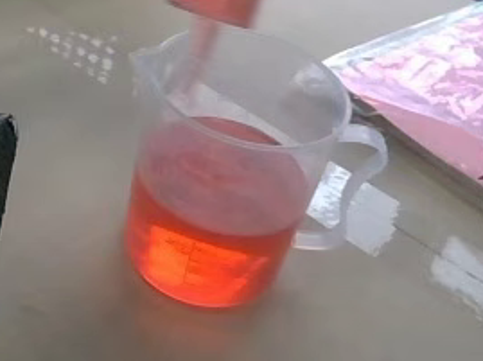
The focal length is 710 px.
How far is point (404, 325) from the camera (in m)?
0.34
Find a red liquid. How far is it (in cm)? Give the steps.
Position in the image: (218, 207)
Edges: (134, 193), (292, 233)
Size in pixels = sqrt((292 - 134)^2 + (233 - 193)^2) = 163 px
Physical size: about 7.4 cm
Distance from the camera = focal length * physical size / size in pixels = 710 * 7.4 / 163 = 32.2 cm
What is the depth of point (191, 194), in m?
0.30
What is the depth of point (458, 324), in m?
0.34
